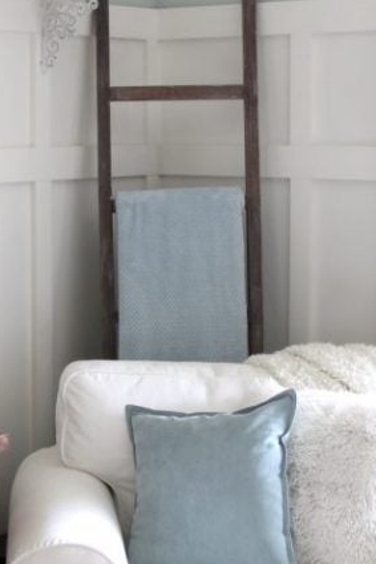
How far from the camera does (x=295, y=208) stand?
4.03 m

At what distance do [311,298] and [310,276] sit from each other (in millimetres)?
64

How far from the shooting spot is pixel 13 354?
387 centimetres

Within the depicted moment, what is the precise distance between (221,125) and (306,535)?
1.45 m

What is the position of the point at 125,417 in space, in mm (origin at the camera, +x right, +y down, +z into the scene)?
(-148, 317, 3320)

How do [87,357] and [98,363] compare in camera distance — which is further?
[87,357]

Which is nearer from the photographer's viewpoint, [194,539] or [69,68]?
[194,539]

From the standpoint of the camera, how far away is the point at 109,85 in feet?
13.3

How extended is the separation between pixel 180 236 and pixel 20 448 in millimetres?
740

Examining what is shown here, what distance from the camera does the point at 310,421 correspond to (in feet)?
10.7

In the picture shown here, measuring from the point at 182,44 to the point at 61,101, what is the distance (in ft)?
1.57

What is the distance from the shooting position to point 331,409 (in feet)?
10.7

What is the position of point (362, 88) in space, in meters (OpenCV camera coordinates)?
(0.48, -0.53, 3.88)

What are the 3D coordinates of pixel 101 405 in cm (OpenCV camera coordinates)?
(-21, 29, 334)

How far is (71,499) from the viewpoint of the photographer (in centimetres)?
307

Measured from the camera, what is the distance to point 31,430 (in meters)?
3.94

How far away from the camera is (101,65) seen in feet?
13.2

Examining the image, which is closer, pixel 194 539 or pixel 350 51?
pixel 194 539

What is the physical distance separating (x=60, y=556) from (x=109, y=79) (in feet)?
5.68

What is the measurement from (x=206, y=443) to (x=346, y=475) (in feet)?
1.04

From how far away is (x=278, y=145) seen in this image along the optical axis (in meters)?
4.06
